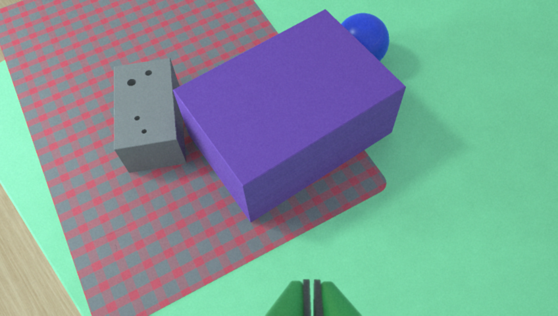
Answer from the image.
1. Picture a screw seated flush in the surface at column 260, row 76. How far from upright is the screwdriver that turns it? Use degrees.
~0 deg
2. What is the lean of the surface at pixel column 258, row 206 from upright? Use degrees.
~0 deg
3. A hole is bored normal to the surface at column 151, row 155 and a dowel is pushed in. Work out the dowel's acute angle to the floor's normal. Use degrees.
~90 deg
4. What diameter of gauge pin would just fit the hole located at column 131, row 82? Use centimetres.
~1cm
